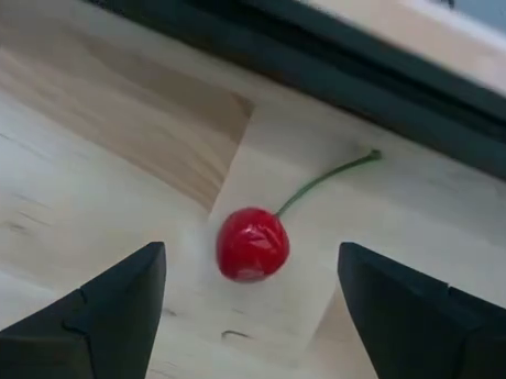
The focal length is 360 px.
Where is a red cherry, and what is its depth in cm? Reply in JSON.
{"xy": [253, 240], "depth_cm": 11.5}
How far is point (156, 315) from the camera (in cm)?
9.4
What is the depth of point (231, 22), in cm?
10.5
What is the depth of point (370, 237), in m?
0.133
